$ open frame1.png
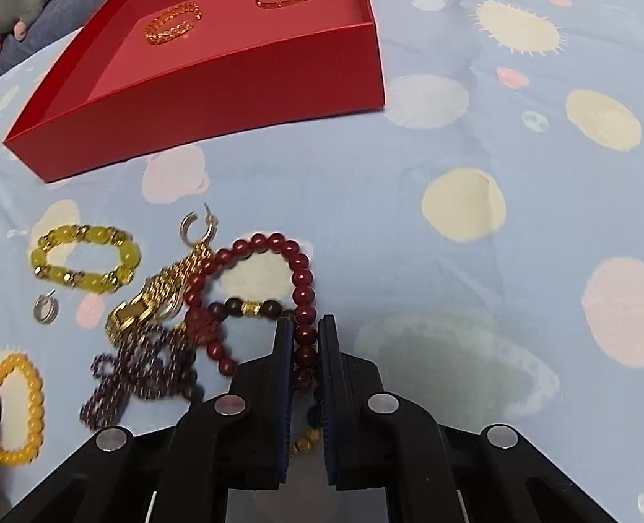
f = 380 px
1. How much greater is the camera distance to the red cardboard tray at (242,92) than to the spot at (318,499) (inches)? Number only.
2.2
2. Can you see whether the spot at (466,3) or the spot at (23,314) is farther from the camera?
spot at (466,3)
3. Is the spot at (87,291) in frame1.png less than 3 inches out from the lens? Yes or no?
No.
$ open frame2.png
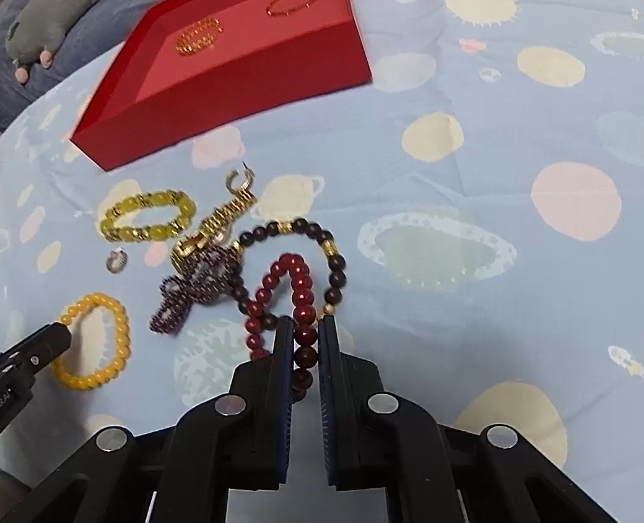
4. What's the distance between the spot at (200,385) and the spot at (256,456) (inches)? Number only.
4.8
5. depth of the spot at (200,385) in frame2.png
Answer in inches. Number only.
6.9
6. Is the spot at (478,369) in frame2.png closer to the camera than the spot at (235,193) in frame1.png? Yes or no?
Yes.
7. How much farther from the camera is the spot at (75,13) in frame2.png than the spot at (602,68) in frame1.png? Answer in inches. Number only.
28.0
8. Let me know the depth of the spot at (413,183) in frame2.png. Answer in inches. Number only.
7.4
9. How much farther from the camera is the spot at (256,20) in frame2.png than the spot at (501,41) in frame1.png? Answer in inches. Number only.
5.6
